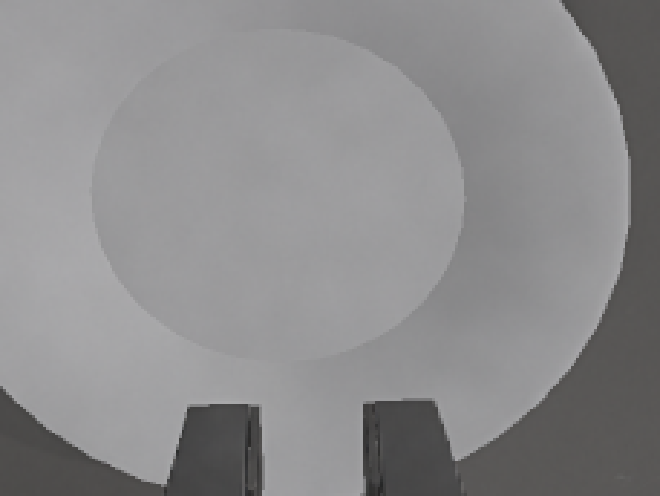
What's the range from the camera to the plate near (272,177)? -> It's about 21.0 centimeters away.
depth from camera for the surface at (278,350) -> Estimated at 23.2 centimeters.
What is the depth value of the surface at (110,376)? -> It's 22.5 centimeters away.
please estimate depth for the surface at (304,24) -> That's 19.3 centimeters.
